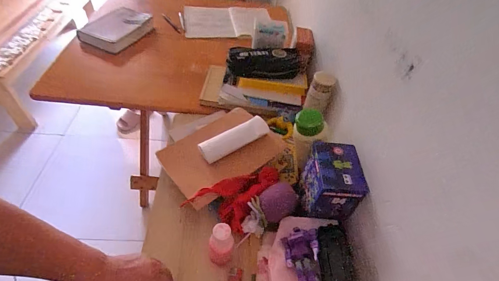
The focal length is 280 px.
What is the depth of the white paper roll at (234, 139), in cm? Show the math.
Edges: (202, 155), (266, 123)
Actual span ≈ 16.8 cm
Apparent span = √((266 − 202)² + (155 − 123)²) = 72 px
Depth = focal length × actual span / apparent span = 280 × 16.8 / 72 = 65.3 cm
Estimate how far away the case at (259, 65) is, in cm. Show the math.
Edges: (226, 62), (302, 64)
Actual span ≈ 23.9 cm
Apparent span = √((302 − 226)² + (64 − 62)²) = 76 px
Depth = focal length × actual span / apparent span = 280 × 23.9 / 76 = 88.1 cm
